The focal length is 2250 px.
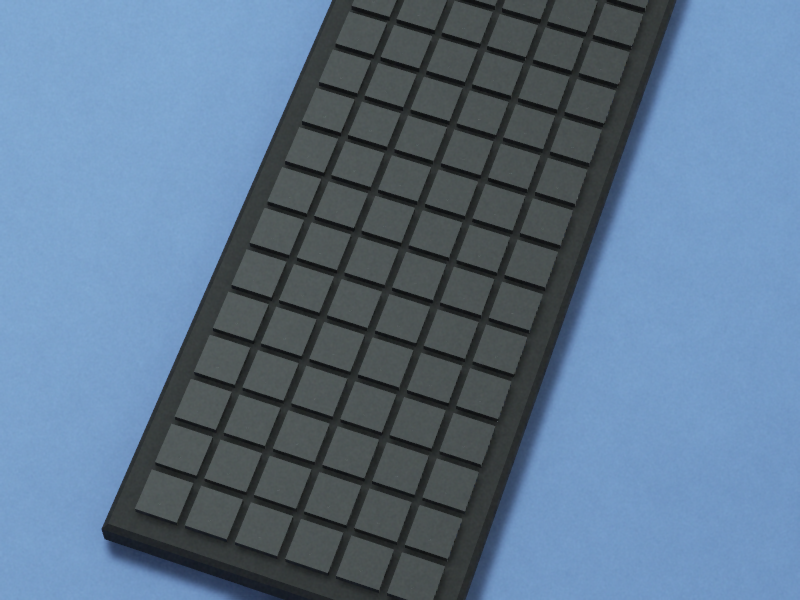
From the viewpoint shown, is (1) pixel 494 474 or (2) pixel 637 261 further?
(2) pixel 637 261

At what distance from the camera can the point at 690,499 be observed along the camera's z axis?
822 mm

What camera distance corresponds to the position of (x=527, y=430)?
833 millimetres

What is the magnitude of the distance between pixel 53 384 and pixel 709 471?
0.245 meters

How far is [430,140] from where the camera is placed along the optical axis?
0.870m

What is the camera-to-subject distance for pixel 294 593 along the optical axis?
2.596 feet

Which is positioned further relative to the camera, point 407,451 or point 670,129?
point 670,129

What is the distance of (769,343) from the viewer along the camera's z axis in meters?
0.851

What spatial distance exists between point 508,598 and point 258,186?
0.186m

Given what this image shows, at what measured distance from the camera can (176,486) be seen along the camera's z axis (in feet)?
2.637

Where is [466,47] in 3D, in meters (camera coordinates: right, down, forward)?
(0.026, -0.100, 0.890)

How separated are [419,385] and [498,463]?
41 millimetres

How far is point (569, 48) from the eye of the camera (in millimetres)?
890

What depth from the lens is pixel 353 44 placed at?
0.890 metres

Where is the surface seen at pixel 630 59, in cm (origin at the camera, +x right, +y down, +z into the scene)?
(9.1, -9.5, 89.1)

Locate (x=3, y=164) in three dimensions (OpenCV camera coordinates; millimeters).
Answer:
(-156, -53, 883)

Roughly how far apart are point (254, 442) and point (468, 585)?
9.3 cm

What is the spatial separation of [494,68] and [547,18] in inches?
1.33

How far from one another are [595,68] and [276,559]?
23.7 centimetres

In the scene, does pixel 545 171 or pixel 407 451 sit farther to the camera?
pixel 545 171

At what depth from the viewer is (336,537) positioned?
796mm
